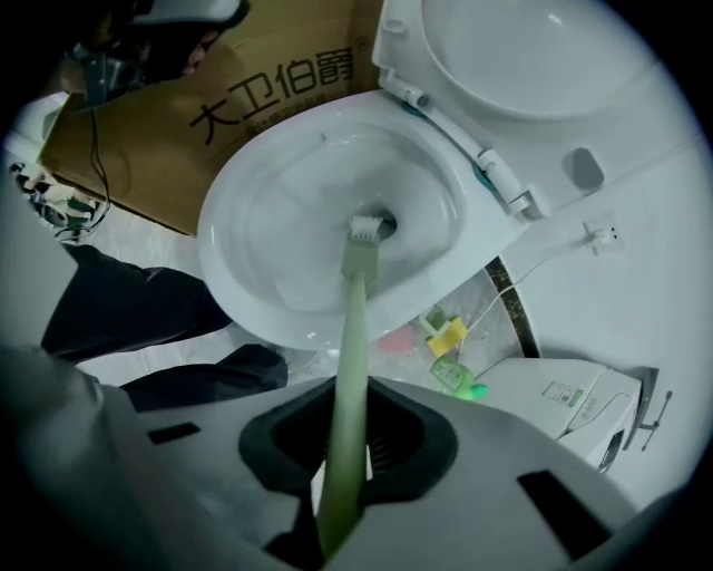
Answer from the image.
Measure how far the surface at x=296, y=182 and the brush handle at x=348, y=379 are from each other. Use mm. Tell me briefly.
About 326 millimeters apart.
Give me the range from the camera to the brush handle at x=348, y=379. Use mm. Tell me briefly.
94 millimeters, roughly.
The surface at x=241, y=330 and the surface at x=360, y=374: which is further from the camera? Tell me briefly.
That's the surface at x=241, y=330.
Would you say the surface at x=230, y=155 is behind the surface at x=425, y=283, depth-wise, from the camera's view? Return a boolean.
True
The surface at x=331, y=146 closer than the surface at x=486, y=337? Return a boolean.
True
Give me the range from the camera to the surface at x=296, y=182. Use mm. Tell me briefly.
Depth: 270 millimeters.
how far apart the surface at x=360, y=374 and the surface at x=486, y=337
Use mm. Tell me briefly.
Close to 673 millimeters.
